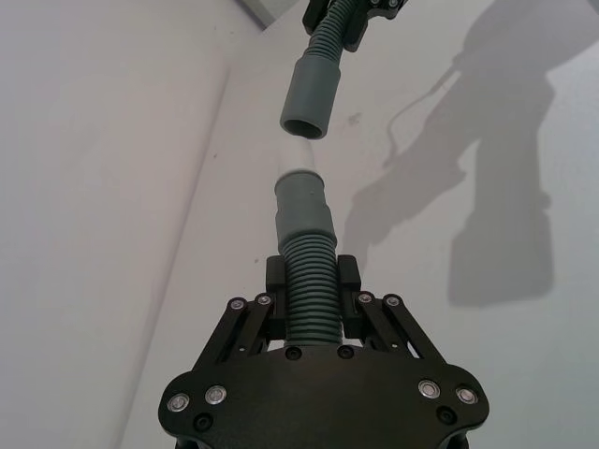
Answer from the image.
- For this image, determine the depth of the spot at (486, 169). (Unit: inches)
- Roughly 10.9 inches from the viewpoint.
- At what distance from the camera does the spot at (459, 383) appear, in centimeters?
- Roughly 9.3 centimeters.
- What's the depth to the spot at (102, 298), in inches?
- 18.4 inches.
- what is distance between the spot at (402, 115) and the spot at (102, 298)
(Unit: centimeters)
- Close to 42.3 centimeters.
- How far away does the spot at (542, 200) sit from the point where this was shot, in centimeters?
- The spot at (542, 200) sits about 23.8 centimeters away.
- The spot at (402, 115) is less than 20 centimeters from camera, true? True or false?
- False
